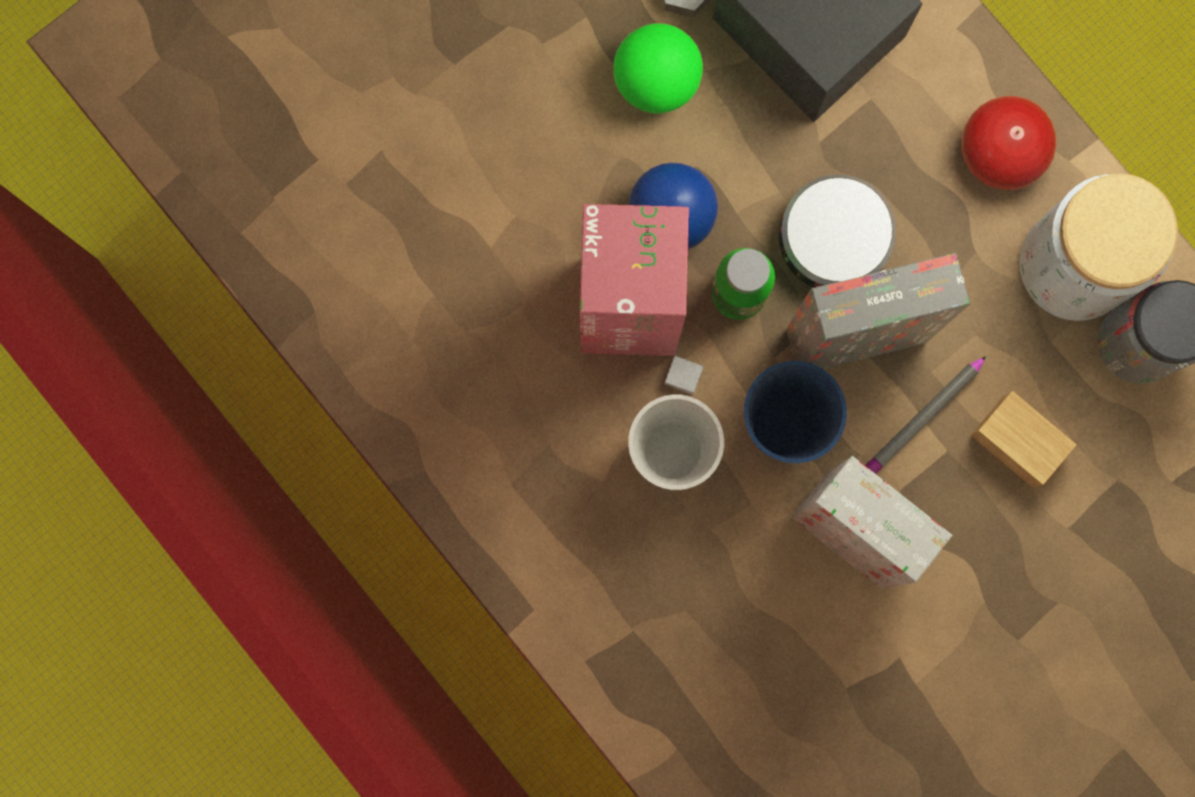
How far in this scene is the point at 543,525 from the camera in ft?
5.32

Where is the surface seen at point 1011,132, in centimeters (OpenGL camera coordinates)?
(30.3, 19.5, -159.0)

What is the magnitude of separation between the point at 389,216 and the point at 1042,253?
1.594 feet

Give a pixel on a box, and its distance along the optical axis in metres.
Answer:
(878, 312), 1.446 metres

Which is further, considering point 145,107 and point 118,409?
point 145,107

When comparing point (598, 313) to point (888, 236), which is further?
point (888, 236)

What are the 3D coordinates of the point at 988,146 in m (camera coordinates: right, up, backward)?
(0.287, 0.185, -1.595)

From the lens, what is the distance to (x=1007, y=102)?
1603 mm

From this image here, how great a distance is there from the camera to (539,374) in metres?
1.64

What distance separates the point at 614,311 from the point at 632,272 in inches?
1.11

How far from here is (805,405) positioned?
162.9cm

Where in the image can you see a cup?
[794, 412]

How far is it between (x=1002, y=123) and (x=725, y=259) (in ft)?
0.75

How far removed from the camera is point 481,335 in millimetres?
1638

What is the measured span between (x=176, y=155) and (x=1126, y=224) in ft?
2.31

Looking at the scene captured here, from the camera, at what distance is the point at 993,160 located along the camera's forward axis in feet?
5.24

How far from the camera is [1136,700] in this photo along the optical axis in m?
1.61

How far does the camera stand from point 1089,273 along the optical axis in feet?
4.92
